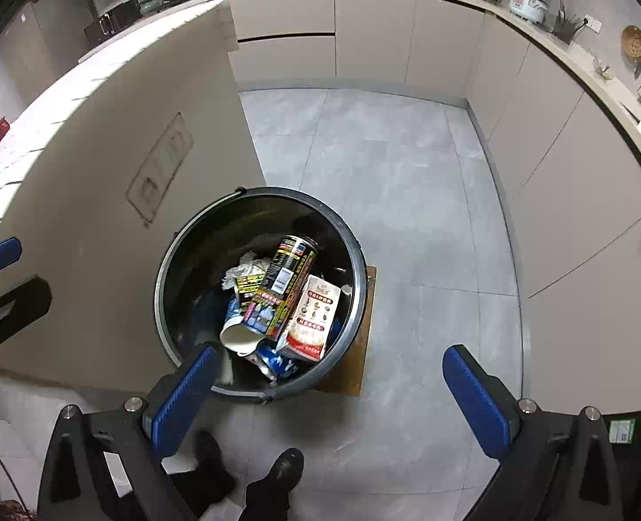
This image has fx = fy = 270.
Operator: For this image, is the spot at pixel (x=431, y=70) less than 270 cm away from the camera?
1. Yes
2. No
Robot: 1
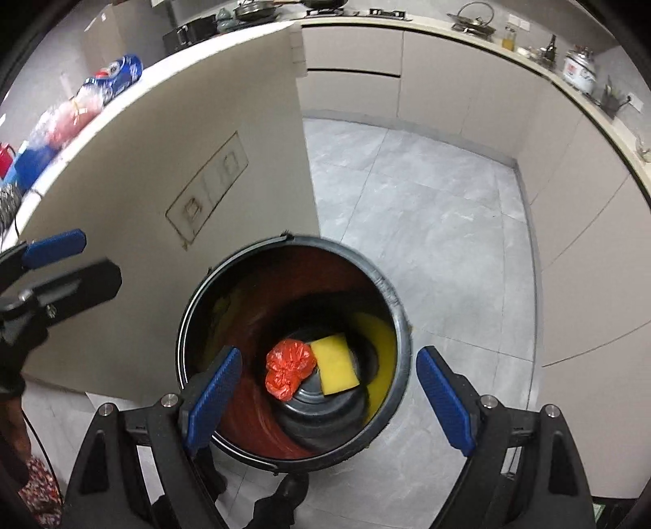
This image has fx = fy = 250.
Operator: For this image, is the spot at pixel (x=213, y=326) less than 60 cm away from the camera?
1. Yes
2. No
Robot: 1
